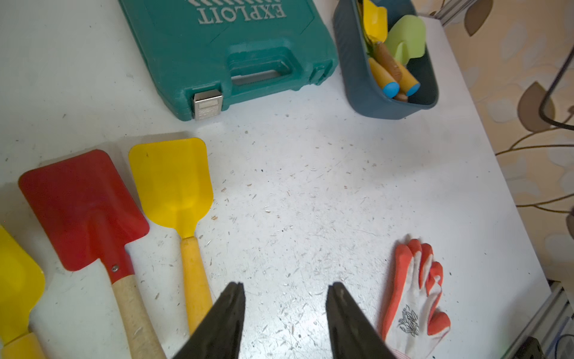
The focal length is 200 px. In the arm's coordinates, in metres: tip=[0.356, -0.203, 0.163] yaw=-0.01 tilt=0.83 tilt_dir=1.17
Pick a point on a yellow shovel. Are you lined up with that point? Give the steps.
Yellow shovel: at (170, 170)
Going straight down, the gripper lands at: (235, 262)
Offset right in the image ~ -0.078 m
Offset up in the image ~ 0.092 m
Image right, in the arm's axes = (cos(yaw), sin(yaw)) = (cos(-0.01), sin(-0.01)) = (1.000, -0.010)
Image up, in the arm's axes = (-sin(yaw), cos(yaw)) = (0.010, 1.000)
Move = offset right * image right + offset up * image up = -0.078 * (1.000, -0.010) + 0.092 * (0.010, 1.000) = (-0.077, 0.093) m
New position = tip + move = (0.356, -0.203) + (-0.077, 0.093) = (0.279, -0.110) m
Distance to move = sqrt((-0.077)**2 + 0.093**2) = 0.121 m
Lined up (within 0.02 m)? 0.121 >= 0.02, so no
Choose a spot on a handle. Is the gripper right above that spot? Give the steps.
Handle: at (144, 344)
Going straight down, the gripper lands at: (235, 262)
Offset right in the image ~ -0.075 m
Offset up in the image ~ -0.054 m
Image right, in the arm's axes = (cos(yaw), sin(yaw)) = (cos(-0.01), sin(-0.01)) = (1.000, -0.010)
Image up, in the arm's axes = (-sin(yaw), cos(yaw)) = (0.010, 1.000)
Move = offset right * image right + offset up * image up = -0.075 * (1.000, -0.010) + (-0.054) * (0.010, 1.000) = (-0.076, -0.053) m
New position = tip + move = (0.356, -0.203) + (-0.076, -0.053) = (0.280, -0.256) m
Distance to move = sqrt((-0.076)**2 + (-0.053)**2) = 0.093 m
Lined up (within 0.02 m)? 0.093 >= 0.02, so no
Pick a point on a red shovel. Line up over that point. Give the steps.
Red shovel: at (86, 211)
Going straight down, the gripper lands at: (235, 262)
Offset right in the image ~ -0.143 m
Offset up in the image ~ 0.049 m
Image right, in the arm's axes = (cos(yaw), sin(yaw)) = (cos(-0.01), sin(-0.01)) = (1.000, -0.010)
Image up, in the arm's axes = (-sin(yaw), cos(yaw)) = (0.010, 1.000)
Move = offset right * image right + offset up * image up = -0.143 * (1.000, -0.010) + 0.049 * (0.010, 1.000) = (-0.143, 0.050) m
New position = tip + move = (0.356, -0.203) + (-0.143, 0.050) = (0.213, -0.153) m
Distance to move = sqrt((-0.143)**2 + 0.050**2) = 0.151 m
Lined up before moving (within 0.02 m)? 0.151 >= 0.02, so no
